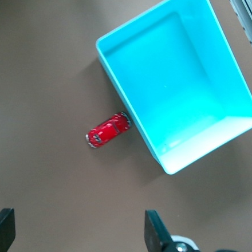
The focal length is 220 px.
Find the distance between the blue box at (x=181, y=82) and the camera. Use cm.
55.8 centimetres or so.
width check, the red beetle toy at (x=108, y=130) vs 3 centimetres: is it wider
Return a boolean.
True
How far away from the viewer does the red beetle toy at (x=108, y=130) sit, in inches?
That's 20.8 inches.
